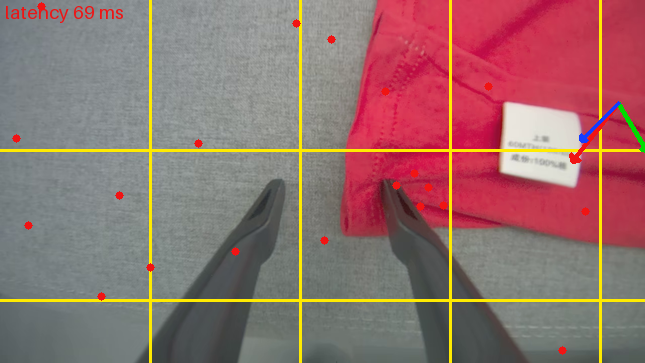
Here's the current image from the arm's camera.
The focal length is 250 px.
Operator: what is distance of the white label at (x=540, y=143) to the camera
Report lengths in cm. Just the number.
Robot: 9
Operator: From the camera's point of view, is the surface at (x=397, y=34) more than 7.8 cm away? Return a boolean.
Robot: True
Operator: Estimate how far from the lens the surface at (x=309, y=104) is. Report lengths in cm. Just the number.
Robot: 11
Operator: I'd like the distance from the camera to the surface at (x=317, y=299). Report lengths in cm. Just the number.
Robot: 12
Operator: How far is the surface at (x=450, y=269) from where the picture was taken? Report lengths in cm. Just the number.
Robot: 7
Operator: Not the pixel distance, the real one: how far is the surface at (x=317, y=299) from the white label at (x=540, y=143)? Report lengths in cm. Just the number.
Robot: 12
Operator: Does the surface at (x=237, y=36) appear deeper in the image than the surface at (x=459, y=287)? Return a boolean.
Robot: True
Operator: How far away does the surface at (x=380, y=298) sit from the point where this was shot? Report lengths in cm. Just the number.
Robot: 12
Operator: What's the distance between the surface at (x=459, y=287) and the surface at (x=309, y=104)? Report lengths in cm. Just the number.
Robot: 9
